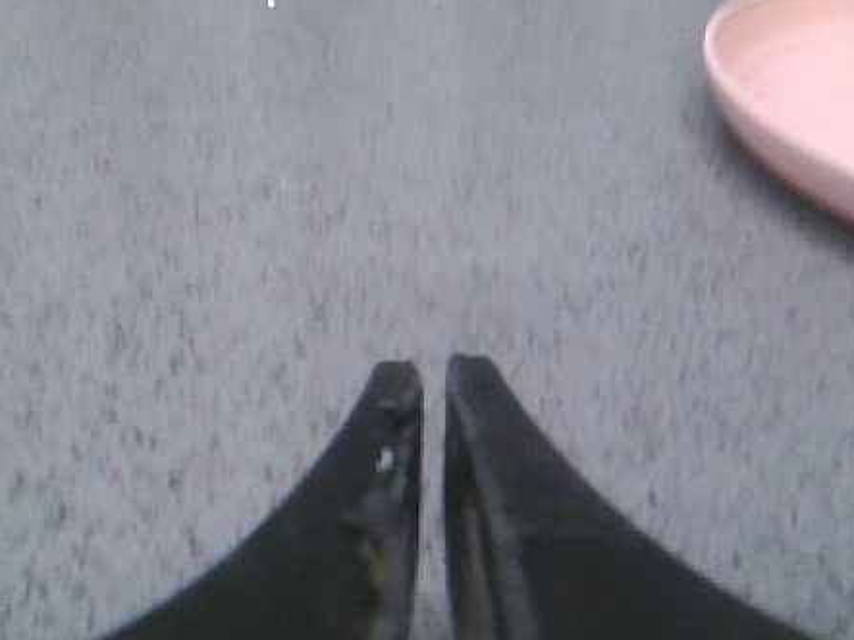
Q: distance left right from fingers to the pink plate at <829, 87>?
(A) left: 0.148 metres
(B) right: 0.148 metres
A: B
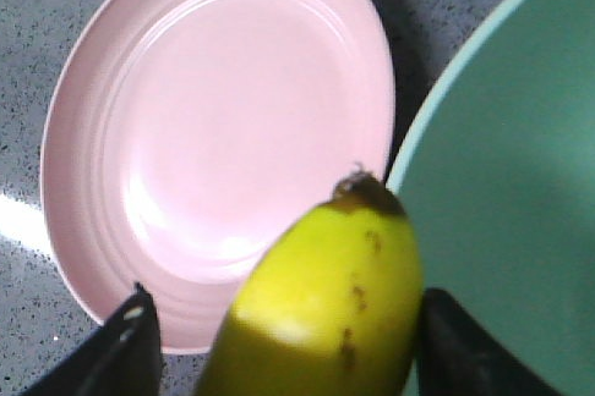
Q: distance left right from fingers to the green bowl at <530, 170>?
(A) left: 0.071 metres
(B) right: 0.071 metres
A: B
